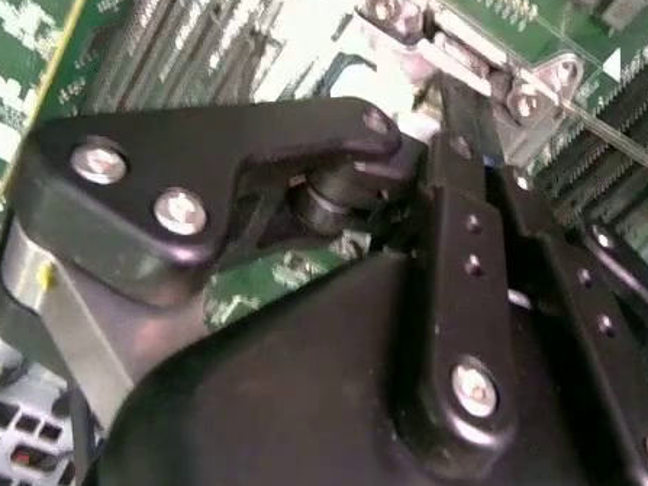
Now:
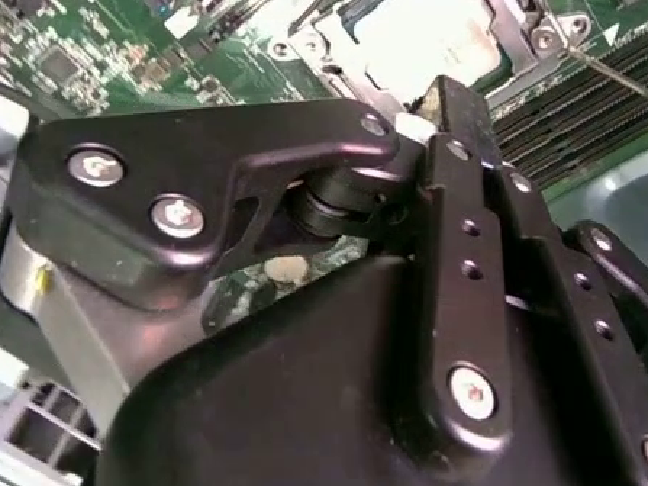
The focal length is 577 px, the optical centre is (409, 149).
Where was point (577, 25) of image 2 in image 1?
[565, 69]
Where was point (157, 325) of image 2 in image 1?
on the gripper
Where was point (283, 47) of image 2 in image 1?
hidden
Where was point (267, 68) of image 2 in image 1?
hidden
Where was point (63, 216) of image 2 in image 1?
on the gripper
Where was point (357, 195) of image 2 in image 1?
moved
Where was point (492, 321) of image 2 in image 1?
on the gripper
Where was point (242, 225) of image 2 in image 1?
on the gripper
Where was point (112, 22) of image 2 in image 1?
hidden
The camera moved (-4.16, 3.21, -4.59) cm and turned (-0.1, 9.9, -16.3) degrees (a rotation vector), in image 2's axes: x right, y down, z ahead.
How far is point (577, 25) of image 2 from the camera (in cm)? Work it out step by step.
Same point in image 1: (565, 69)
Lens distortion: small
Without the rotation = (565, 69) rotated by (0.1, -9.9, 16.3) degrees = (479, 102)
Disparity in x = 479 - 577 = -98 px
Pixels from centre = 479 - 409 = 70 px
Depth = (focal length · move right - pixels from centre · move ahead) / disparity = (577 · (-4.16) - 70 · (-4.59)) / (-98) = (-2400.32 - (-321.3)) / (-98) = -2079.02 / (-98) = 21.2 cm
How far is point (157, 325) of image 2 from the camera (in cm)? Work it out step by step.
Same point in image 1: it moves with the camera, so can't triangulate
Depth ≈ 7.1 cm
